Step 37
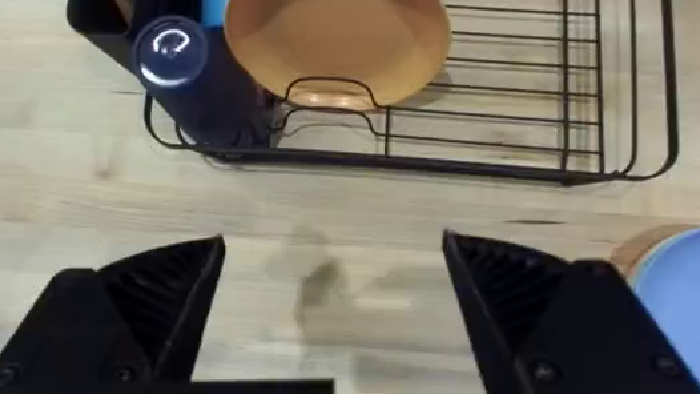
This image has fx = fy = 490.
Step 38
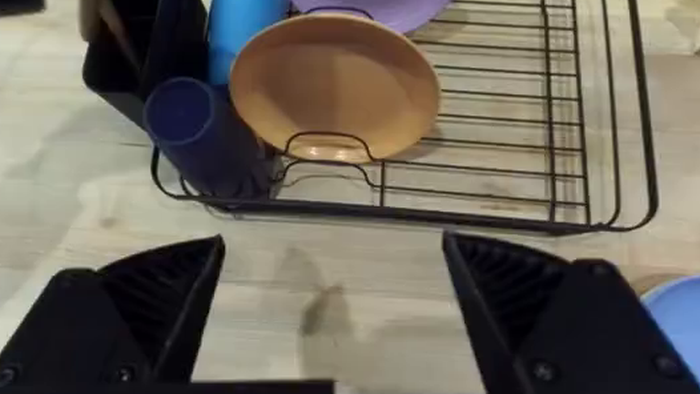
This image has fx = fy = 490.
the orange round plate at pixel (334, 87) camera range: 417 mm
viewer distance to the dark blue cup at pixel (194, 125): 344 mm
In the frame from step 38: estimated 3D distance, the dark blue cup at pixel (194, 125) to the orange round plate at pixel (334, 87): 129 mm
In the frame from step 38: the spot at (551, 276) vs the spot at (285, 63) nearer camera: The spot at (551, 276)
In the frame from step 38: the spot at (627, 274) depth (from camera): 460 mm
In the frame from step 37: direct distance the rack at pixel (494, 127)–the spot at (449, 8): 129 mm
